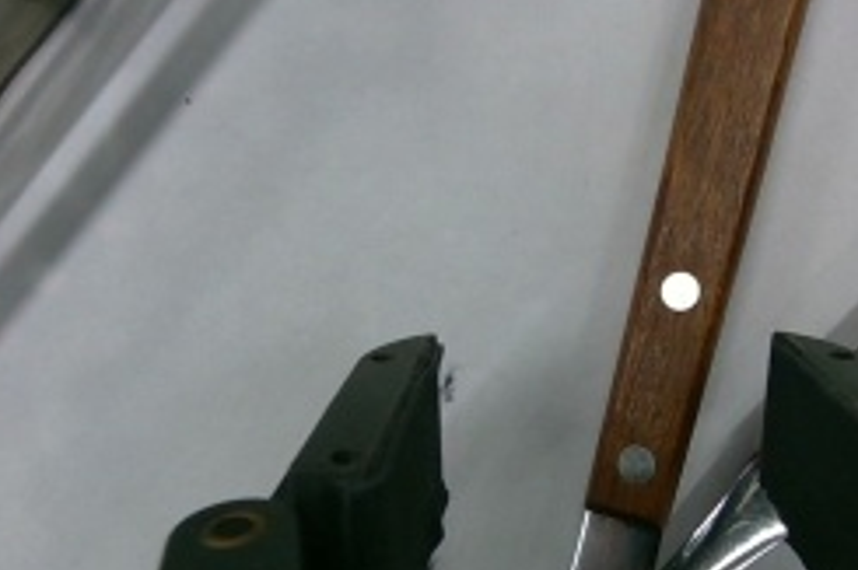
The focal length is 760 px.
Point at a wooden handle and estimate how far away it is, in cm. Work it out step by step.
Location: (660, 361)
Edges: (658, 203), (746, 225)
Size in pixels = √((746 - 658)² + (225 - 203)²) = 91 px
Real size ≈ 1.4 cm
Depth = focal length · real size / size in pixels = 760 · 1.4 / 91 = 11.7 cm
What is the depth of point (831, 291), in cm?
12.5
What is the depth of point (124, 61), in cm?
13.2
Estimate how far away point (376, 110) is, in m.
0.130
